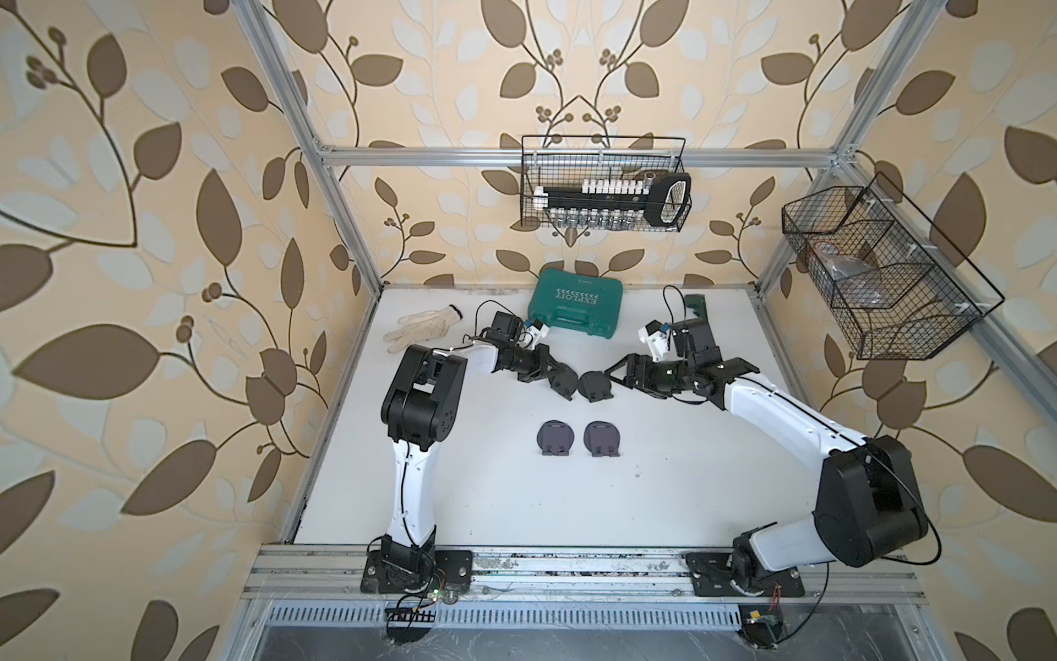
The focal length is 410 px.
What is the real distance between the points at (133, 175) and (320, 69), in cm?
42.8
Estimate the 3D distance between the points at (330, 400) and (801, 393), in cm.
121.4
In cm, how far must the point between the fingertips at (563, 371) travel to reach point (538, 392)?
7.9
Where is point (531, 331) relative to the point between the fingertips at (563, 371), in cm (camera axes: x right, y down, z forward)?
-7.8, -9.7, -2.0
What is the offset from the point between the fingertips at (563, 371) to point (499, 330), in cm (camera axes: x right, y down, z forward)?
-14.4, -10.1, -12.2
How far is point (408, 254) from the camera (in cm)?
117.8
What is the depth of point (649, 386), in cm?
76.1
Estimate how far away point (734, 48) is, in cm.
78.1
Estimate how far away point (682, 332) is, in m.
0.703
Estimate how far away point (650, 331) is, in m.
0.823
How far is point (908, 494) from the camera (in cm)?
44.3
